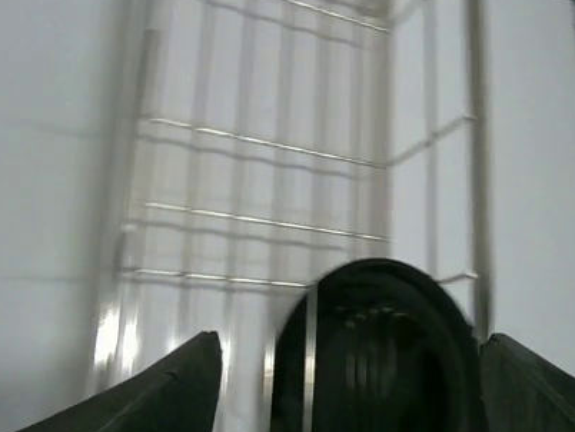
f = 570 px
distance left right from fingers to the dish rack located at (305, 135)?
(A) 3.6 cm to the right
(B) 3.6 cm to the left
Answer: B
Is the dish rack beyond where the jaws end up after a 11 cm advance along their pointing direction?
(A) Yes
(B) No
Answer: A
